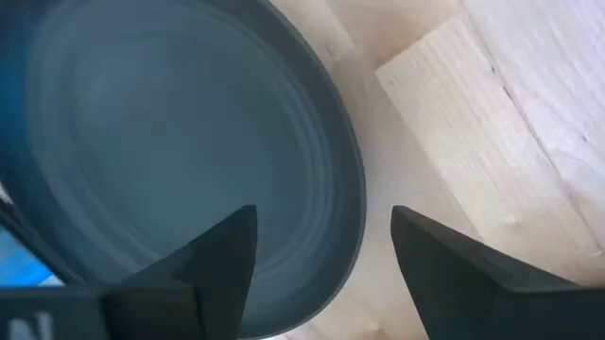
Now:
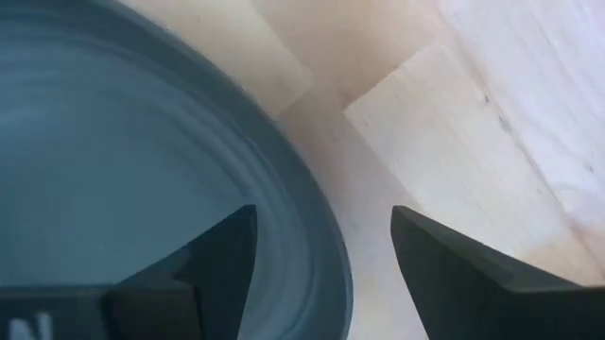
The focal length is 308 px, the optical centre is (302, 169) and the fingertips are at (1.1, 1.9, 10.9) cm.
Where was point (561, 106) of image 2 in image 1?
[558, 80]
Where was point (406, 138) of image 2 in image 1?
[423, 98]
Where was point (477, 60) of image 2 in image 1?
[487, 37]
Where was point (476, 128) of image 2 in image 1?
[483, 94]
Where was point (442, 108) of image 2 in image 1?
[455, 75]
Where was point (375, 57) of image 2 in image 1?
[404, 29]
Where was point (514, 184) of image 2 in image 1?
[515, 148]
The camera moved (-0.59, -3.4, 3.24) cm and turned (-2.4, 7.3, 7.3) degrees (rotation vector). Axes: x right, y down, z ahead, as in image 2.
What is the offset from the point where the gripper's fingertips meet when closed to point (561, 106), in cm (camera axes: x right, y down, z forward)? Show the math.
In image 1: (558, 80)
Lens distortion: small
With the camera's turn undone = (558, 80) rotated by (2.4, -7.3, -7.3) degrees = (488, 47)
Shift in x = 488 - 561 = -73 px
Pixels from centre = 488 - 302 = 186 px
Depth = (focal length * move right - pixels from centre * move ahead) / shift = (308 * (-0.59) - 186 * 3.24) / (-73) = (-181.72 - 602.64) / (-73) = -784.36 / (-73) = 10.7 cm
Right of the camera = (x - centre x) * depth / focal length = (561 - 302) * 10.7 / 308 = 9.0 cm
Down from the camera = (y - centre y) * depth / focal length = (106 - 169) * 10.7 / 308 = -2.2 cm
Offset = (right, down, depth) - fingertips = (9.0, -2.2, 10.7) - (1.1, 1.9, 10.9) = (7.9, -4.1, -0.2) cm
Would the fingertips close on that exact spot? no
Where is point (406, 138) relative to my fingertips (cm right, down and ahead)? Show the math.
In image 1: (423, 98)
Lens distortion: small
With the camera's turn undone = (423, 98) rotated by (2.4, -7.3, -7.3) degrees = (370, 75)
Shift in y = 75 - 138 = -63 px
Pixels from centre = 75 - 169 = -94 px
Depth = (focal length * move down - pixels from centre * move ahead) / shift = (308 * (-3.4) - (-94) * 3.24) / (-63) = (-1047.2 - (-304.56)) / (-63) = -742.64 / (-63) = 11.8 cm
Right of the camera = (x - centre x) * depth / focal length = (406 - 302) * 11.8 / 308 = 4.0 cm
Down from the camera = (y - centre y) * depth / focal length = (138 - 169) * 11.8 / 308 = -1.2 cm
Offset = (right, down, depth) - fingertips = (4.0, -1.2, 11.8) - (1.1, 1.9, 10.9) = (2.9, -3.1, 0.9) cm
Would the fingertips close on that exact spot? no
